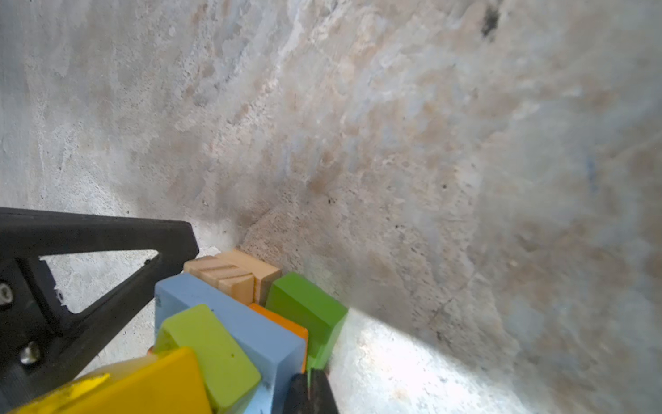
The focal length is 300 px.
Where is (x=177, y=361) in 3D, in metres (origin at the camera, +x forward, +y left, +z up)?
(0.074, 0.040, -0.037)

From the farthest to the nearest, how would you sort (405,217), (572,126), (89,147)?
(89,147) → (405,217) → (572,126)

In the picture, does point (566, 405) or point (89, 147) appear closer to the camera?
point (566, 405)

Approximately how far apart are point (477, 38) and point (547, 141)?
3.4 cm

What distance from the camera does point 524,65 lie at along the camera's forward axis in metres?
0.088

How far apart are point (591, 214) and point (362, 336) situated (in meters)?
0.080

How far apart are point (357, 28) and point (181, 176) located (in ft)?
0.383

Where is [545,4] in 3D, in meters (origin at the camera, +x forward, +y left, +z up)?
(0.085, -0.055, 0.049)

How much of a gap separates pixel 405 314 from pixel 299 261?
0.156ft

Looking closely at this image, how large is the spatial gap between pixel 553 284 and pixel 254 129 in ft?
0.395

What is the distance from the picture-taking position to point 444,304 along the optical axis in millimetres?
103

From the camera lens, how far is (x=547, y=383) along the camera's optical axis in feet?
0.300

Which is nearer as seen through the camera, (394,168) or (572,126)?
(572,126)

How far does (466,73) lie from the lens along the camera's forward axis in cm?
9.4

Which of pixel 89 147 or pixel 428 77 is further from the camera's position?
pixel 89 147

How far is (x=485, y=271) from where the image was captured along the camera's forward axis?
0.097 metres

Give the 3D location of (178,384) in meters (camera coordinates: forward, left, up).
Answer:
(0.072, 0.039, -0.042)

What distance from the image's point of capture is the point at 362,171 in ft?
0.370

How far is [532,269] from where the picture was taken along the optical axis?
9.1 cm

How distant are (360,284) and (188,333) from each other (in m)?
0.063

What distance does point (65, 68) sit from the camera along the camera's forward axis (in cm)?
21.8

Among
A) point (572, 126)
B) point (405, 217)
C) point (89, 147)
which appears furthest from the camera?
point (89, 147)

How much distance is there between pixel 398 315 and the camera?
11.1 centimetres
